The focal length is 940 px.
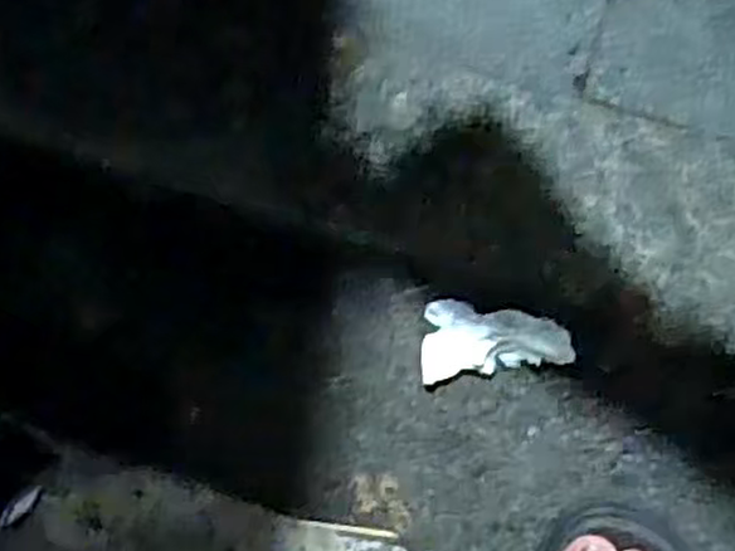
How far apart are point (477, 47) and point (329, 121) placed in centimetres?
9.2

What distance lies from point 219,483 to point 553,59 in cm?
30.9

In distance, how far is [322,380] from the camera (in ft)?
1.793

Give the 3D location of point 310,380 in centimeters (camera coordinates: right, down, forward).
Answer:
(-3.3, 6.1, 54.9)

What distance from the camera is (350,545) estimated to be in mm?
543

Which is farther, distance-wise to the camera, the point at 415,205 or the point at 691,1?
the point at 415,205

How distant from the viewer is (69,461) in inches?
22.28

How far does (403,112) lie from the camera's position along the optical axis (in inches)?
20.46

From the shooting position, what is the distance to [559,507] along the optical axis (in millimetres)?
525

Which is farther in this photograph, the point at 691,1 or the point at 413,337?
the point at 413,337

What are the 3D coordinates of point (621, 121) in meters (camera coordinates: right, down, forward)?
(0.135, -0.082, 0.494)

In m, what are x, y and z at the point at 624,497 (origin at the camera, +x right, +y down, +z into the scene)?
(0.143, 0.123, 0.514)

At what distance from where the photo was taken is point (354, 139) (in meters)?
0.528

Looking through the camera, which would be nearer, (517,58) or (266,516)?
(517,58)

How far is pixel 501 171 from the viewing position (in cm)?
51.5

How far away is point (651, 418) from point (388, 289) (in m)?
0.163

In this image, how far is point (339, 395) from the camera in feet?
1.782

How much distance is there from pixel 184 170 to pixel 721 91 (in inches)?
11.87

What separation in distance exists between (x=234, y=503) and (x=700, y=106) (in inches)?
13.58

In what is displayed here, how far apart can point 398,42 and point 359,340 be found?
0.169 metres

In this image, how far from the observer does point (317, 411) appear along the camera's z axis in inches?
21.53
